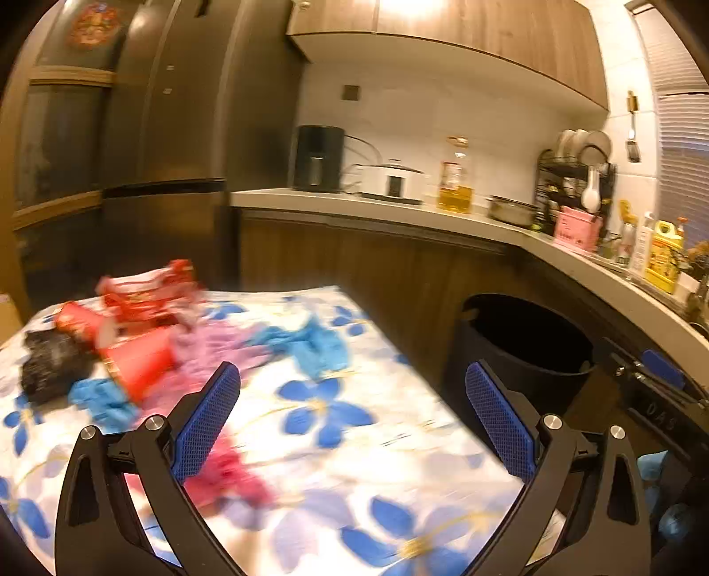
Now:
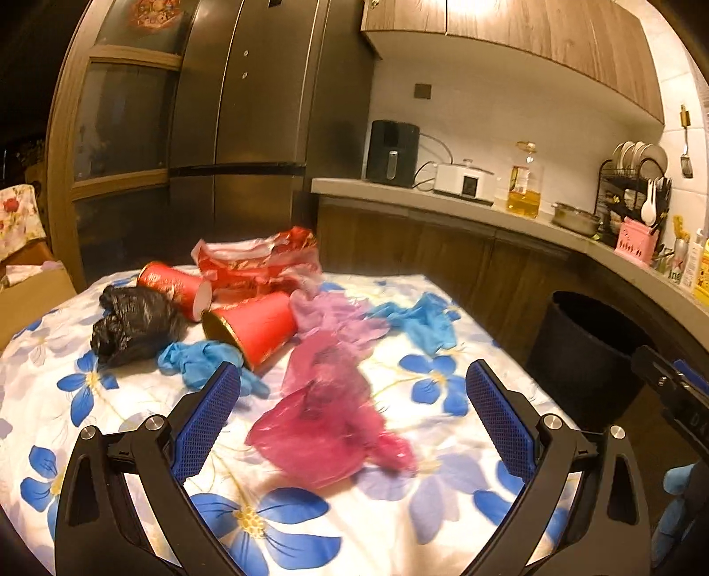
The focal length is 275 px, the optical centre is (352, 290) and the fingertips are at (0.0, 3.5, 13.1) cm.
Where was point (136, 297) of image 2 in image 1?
[48, 341]
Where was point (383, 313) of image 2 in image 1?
[264, 338]
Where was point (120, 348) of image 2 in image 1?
[39, 388]
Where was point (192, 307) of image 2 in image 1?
[94, 345]
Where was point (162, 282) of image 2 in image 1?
[72, 322]
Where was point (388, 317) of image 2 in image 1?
[268, 343]
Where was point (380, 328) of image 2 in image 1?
[259, 356]
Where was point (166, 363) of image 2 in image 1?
[74, 400]
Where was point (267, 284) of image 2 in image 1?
[154, 318]
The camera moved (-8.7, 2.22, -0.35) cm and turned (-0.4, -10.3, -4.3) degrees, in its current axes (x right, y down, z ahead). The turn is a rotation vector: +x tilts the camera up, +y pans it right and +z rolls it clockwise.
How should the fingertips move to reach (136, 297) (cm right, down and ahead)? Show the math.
Match in image 1: (48, 341)
Lens distortion: too large to triangulate
Depth by eye: about 20.3 cm
Right of the camera: about -20.7 cm
Down from the camera: about 0.7 cm
Offset = (right, down, depth) - fingertips = (-20.7, 0.7, 20.3) - (0.0, 3.5, 13.1) = (-20.7, -2.8, 7.2) cm
Between the fingers? no
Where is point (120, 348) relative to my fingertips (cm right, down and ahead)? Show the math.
Match in image 1: (39, 388)
Lens distortion: too large to triangulate
Depth by eye: about 17.3 cm
Right of the camera: about -20.5 cm
Down from the camera: about 5.2 cm
Offset = (right, down, depth) - fingertips = (-20.5, 5.2, 17.3) - (0.0, 3.5, 13.1) = (-20.5, 1.7, 4.2) cm
Between the fingers? no
